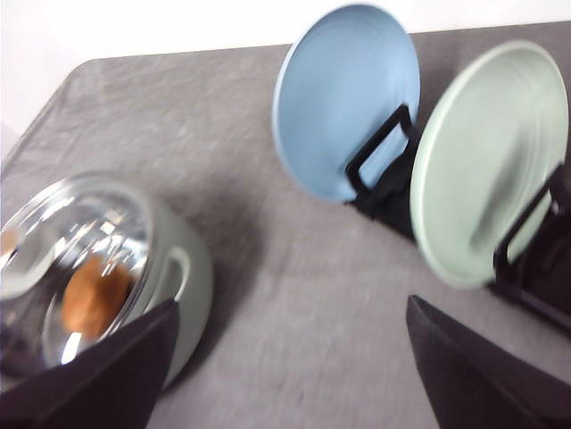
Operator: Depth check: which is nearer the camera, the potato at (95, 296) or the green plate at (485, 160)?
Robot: the green plate
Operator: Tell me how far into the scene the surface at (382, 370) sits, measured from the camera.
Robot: around 38.9 centimeters
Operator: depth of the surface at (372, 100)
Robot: around 46.8 centimeters
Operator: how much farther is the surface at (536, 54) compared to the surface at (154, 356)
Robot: around 21.9 centimeters
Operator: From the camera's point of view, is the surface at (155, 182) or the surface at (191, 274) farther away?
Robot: the surface at (155, 182)
